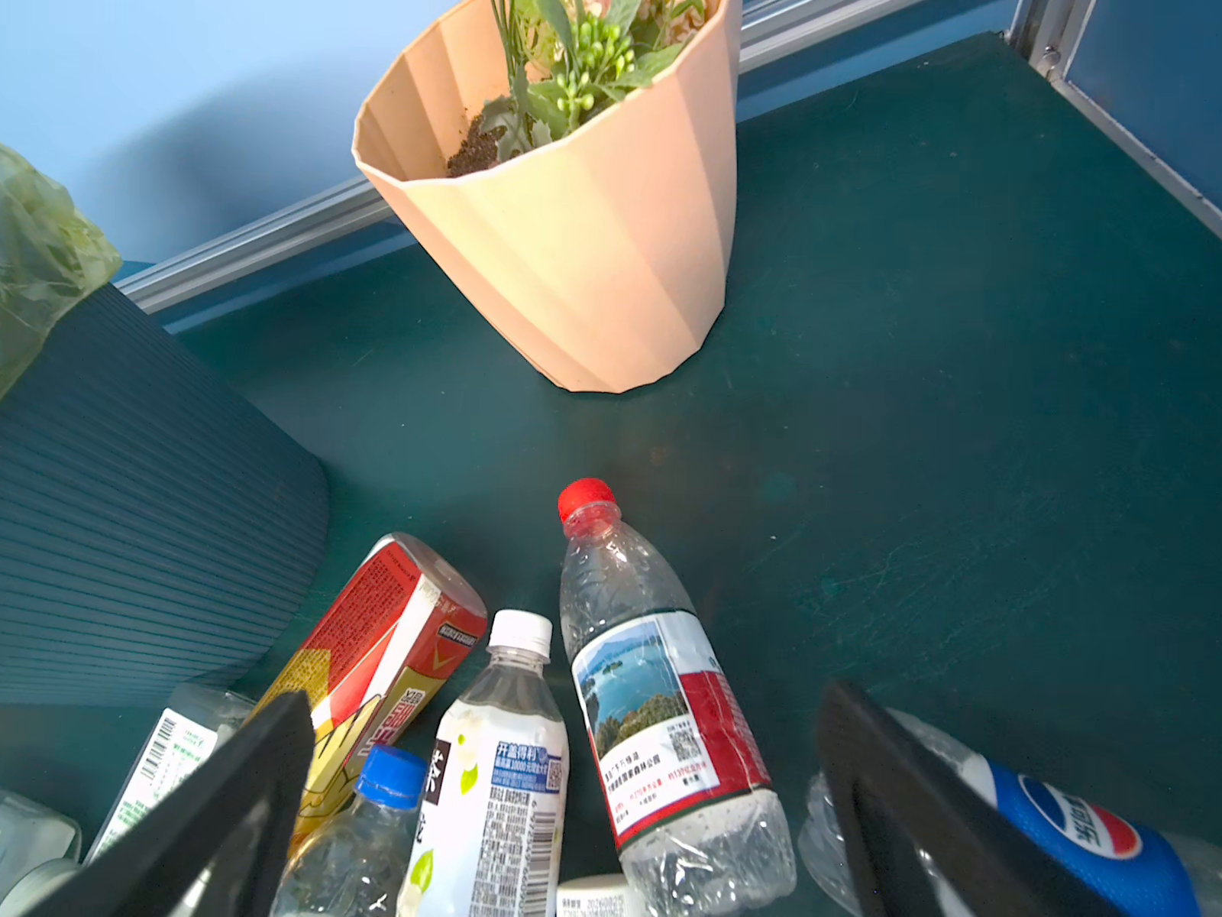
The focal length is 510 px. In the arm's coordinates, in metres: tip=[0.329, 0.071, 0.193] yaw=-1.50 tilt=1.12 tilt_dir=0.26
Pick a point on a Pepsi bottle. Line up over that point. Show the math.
Pepsi bottle: pixel (1081, 834)
Spot straight below the gripper: (657, 764)
Error right in the picture ≈ 0.117 m
Error up in the picture ≈ -0.019 m
Picture right, in the arm's axes = (cos(yaw), sin(yaw)) = (cos(-1.50), sin(-1.50)) = (0.071, -0.997)
Picture up, in the arm's axes = (-sin(yaw), cos(yaw)) = (0.997, 0.071)
Move = error right × picture right + error up × picture up = 0.117 × (0.071, -0.997) + (-0.019) × (0.997, 0.071) = (-0.011, -0.118) m
Target = tip + move = (0.329, 0.071) + (-0.011, -0.118) = (0.318, -0.047) m
Length of the move = √((-0.011)² + (-0.118)²) = 0.119 m
Lined up before the move (within 0.02 m)? 0.119 ≥ 0.02, so no
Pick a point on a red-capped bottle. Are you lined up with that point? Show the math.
Red-capped bottle: pixel (659, 698)
Spot straight below the gripper: (657, 764)
Error right in the picture ≈ 0.003 m
Error up in the picture ≈ 0.020 m
Picture right, in the arm's axes = (cos(yaw), sin(yaw)) = (cos(-1.50), sin(-1.50)) = (0.071, -0.997)
Picture up, in the arm's axes = (-sin(yaw), cos(yaw)) = (0.997, 0.071)
Move = error right × picture right + error up × picture up = 0.003 × (0.071, -0.997) + 0.020 × (0.997, 0.071) = (0.020, -0.002) m
Target = tip + move = (0.329, 0.071) + (0.020, -0.002) = (0.349, 0.069) m
Length of the move = √(0.020² + (-0.002)²) = 0.02010 m
Lined up (within 0.02 m)? 0.02010 ≥ 0.02, so no
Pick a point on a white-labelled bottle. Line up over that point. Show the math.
White-labelled bottle: pixel (493, 778)
Spot straight below the gripper: (657, 764)
Error right in the picture ≈ -0.067 m
Error up in the picture ≈ -0.002 m
Picture right, in the arm's axes = (cos(yaw), sin(yaw)) = (cos(-1.50), sin(-1.50)) = (0.071, -0.997)
Picture up, in the arm's axes = (-sin(yaw), cos(yaw)) = (0.997, 0.071)
Move = error right × picture right + error up × picture up = -0.067 × (0.071, -0.997) + (-0.002) × (0.997, 0.071) = (-0.007, 0.067) m
Target = tip + move = (0.329, 0.071) + (-0.007, 0.067) = (0.322, 0.138) m
Length of the move = √((-0.007)² + 0.067²) = 0.067 m
Lined up before the move (within 0.02 m)? 0.067 ≥ 0.02, so no
